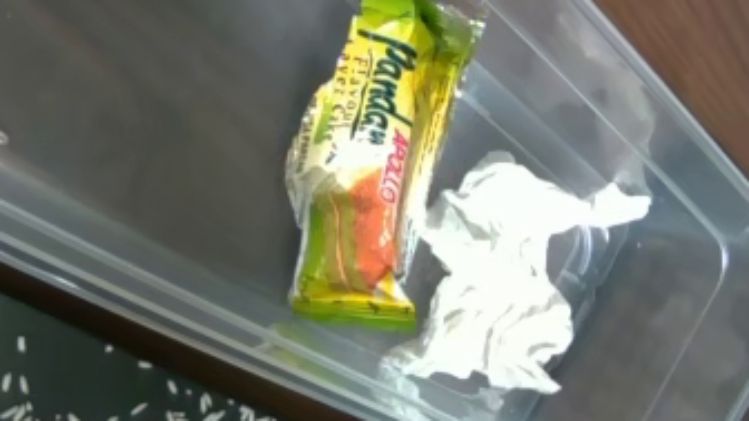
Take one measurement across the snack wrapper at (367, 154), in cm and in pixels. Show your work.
Real span ≈ 5.1 cm
Edge pixels: (296, 139), (431, 169)
Apparent span = √((431 - 296)² + (169 - 139)²) = 138 px
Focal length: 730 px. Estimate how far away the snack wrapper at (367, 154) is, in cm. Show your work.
Depth = focal length × real span / apparent span = 730 × 5.1 / 138 = 27.0 cm
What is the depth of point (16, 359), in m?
0.253
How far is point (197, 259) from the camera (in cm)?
27.5
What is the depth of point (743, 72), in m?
0.401
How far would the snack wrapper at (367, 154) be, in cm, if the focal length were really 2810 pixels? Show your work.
Depth = focal length × real span / apparent span = 2810 × 5.1 / 138 = 103.8 cm
